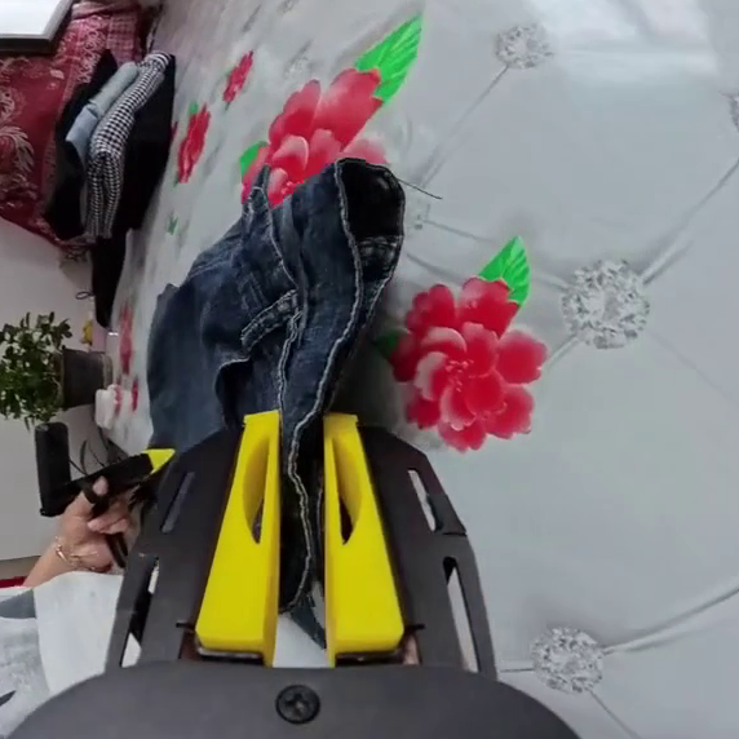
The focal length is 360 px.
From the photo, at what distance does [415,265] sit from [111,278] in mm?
1093

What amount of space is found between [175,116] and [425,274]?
28.46 inches

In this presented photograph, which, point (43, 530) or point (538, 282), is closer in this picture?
point (538, 282)

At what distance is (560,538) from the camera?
0.129 metres

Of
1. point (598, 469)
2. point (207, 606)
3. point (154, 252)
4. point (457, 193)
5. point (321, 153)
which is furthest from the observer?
point (154, 252)

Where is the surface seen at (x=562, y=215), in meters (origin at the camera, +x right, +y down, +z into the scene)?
(0.080, -0.063, 0.136)

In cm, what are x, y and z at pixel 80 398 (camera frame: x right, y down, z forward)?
(-87.9, 6.2, 88.2)

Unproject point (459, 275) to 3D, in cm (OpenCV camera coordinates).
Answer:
(4.3, -4.4, 17.0)

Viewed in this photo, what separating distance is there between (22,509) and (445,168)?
1.776 meters

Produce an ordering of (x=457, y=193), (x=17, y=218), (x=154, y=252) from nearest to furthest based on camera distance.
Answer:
1. (x=457, y=193)
2. (x=154, y=252)
3. (x=17, y=218)

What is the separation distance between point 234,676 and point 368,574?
1.31 inches

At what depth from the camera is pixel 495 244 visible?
6.19 inches

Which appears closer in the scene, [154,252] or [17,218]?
[154,252]

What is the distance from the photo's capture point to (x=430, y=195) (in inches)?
7.09

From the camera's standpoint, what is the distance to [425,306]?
18.3cm

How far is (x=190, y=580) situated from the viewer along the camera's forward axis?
2.24 inches

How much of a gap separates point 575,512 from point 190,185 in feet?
1.849

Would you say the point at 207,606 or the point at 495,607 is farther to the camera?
the point at 495,607

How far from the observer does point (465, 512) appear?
160 millimetres

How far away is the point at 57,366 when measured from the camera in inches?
32.42

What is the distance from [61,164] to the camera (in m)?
0.469

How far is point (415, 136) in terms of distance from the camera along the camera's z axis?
7.30 inches

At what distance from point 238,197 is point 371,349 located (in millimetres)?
246
